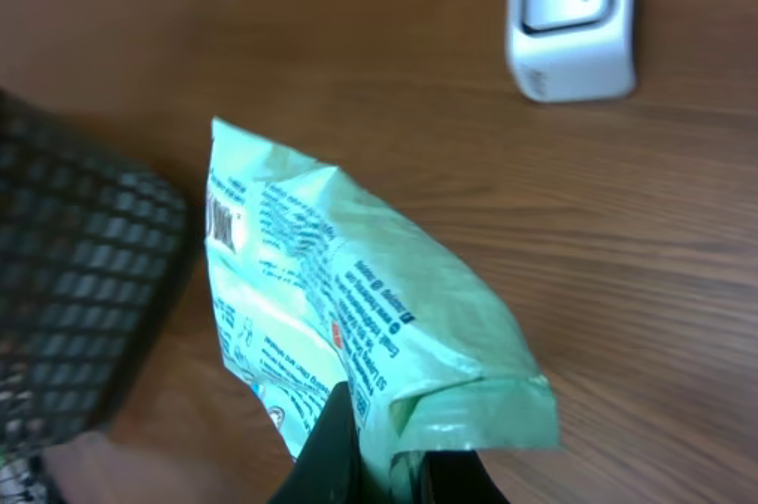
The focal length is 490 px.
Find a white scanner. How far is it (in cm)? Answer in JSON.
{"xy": [569, 51], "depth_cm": 36.2}
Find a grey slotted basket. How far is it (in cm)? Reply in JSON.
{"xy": [66, 240], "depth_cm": 49.0}
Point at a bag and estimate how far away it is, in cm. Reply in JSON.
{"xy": [351, 303], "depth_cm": 8.8}
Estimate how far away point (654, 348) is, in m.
0.323
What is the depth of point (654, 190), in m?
0.352
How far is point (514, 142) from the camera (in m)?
0.426
